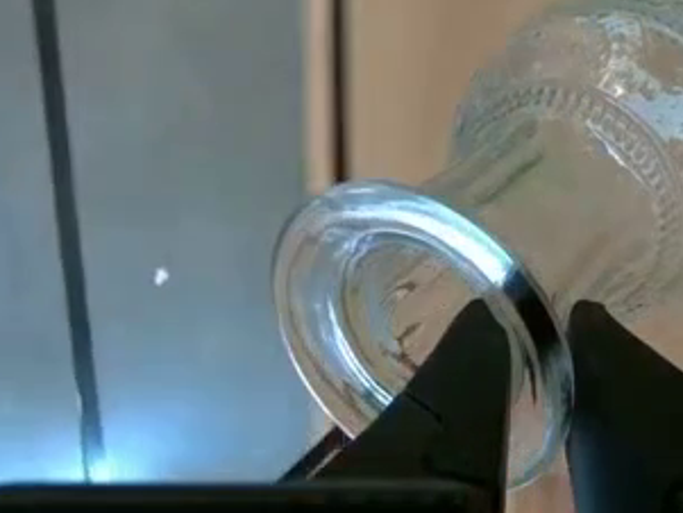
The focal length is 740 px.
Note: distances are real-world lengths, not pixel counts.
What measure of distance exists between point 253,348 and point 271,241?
263 millimetres

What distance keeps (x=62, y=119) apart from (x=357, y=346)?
6.003ft

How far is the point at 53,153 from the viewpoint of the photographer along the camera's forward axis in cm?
184.8

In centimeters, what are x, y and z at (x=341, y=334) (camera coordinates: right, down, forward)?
(0.1, 1.2, 11.3)

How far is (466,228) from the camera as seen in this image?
3.61 inches

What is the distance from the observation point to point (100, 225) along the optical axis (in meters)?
1.834

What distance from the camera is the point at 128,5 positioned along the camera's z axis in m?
1.592

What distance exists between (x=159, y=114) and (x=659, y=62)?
5.218ft

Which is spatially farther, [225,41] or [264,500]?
[225,41]

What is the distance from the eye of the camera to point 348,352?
0.113 metres

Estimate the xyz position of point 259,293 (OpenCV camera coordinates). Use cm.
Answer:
(-16.4, 7.7, 162.6)

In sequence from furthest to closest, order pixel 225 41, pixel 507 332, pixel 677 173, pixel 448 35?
pixel 225 41 → pixel 448 35 → pixel 677 173 → pixel 507 332

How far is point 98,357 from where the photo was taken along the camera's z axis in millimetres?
1981

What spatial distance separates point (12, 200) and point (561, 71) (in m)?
2.040

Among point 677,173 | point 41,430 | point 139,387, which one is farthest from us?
point 41,430

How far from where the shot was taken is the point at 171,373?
1.852 meters

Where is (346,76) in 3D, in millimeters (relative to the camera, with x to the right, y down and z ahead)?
(3, -73, 299)

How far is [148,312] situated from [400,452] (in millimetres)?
1828

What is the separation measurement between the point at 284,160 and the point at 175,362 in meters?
0.618

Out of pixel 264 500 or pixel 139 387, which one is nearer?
pixel 264 500

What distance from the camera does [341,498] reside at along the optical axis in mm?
36

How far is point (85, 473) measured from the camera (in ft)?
7.069

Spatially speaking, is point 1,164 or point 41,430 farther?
point 41,430
